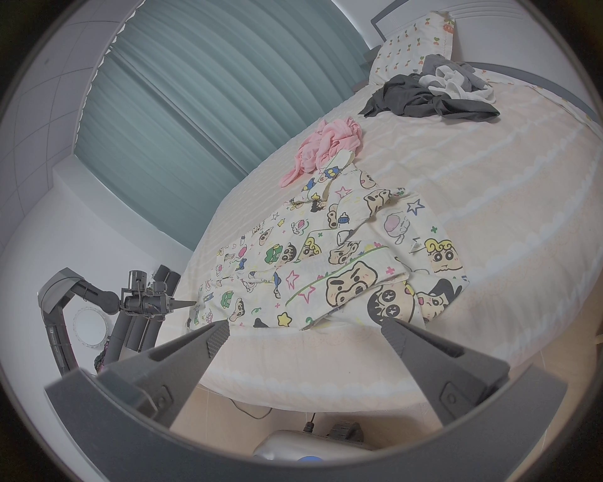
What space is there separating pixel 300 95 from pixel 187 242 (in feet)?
7.824

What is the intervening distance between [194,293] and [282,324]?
1.672 feet

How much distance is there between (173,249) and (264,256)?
251.4 centimetres

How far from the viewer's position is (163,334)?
1.910 ft

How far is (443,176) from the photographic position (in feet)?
0.582

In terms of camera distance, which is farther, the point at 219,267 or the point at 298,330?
the point at 219,267

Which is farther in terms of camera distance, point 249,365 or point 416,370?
point 249,365

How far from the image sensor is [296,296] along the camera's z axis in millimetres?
181

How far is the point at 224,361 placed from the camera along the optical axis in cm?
24.9

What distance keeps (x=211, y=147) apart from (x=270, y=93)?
0.764 meters

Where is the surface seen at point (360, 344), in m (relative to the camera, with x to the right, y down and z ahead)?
(0.061, 0.106, 0.145)

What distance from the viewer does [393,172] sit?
0.249 meters

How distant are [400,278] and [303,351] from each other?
144 mm

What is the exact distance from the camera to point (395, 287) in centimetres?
12.2

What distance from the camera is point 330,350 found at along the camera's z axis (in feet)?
0.522

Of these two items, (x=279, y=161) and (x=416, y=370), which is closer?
(x=416, y=370)

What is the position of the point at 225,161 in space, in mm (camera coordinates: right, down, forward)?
(-769, -815, 1462)

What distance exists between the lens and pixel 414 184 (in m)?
0.204

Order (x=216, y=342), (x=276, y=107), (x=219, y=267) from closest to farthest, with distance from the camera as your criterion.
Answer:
(x=216, y=342), (x=219, y=267), (x=276, y=107)

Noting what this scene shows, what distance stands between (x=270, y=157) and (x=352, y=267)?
1230mm

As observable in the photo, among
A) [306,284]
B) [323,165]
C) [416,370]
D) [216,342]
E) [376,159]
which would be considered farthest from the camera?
[323,165]

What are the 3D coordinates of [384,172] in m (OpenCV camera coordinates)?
(0.153, -0.124, 0.262)

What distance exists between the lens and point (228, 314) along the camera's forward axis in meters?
0.294
